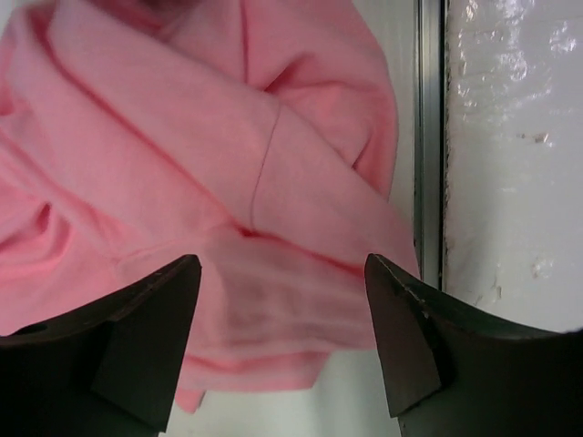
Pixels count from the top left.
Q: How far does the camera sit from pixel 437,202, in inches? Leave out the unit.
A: 7.7
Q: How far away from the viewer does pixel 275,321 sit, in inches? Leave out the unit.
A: 7.9
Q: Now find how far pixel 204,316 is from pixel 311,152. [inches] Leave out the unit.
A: 4.2
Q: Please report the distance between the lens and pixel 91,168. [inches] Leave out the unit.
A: 6.9
